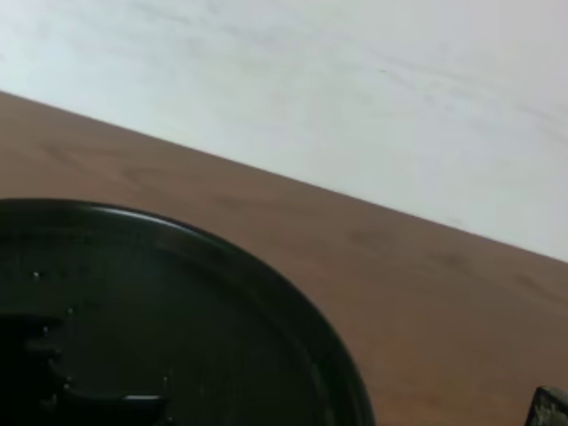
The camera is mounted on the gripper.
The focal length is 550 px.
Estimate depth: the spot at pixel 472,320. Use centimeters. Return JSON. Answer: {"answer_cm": 46.3}
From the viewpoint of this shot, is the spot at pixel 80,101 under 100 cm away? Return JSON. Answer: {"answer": true}
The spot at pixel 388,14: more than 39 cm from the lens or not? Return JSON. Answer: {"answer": true}
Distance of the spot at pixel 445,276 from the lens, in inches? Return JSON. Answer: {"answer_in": 20.4}
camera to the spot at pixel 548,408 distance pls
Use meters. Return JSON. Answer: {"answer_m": 0.091}
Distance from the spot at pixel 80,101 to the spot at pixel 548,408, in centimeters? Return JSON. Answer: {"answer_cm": 65.2}
